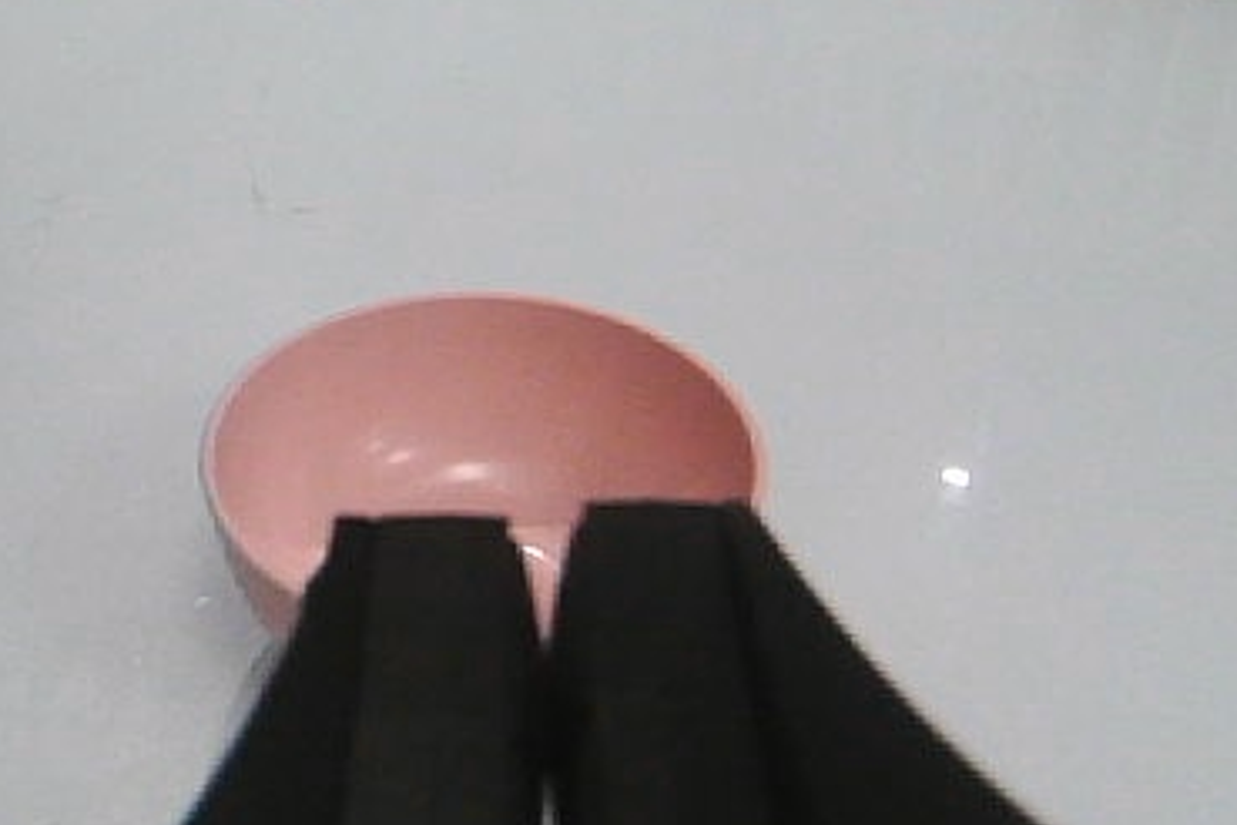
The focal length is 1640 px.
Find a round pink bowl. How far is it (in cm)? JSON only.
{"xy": [511, 407], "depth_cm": 45.4}
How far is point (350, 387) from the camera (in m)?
0.444
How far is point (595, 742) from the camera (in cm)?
8.9
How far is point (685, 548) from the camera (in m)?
0.108
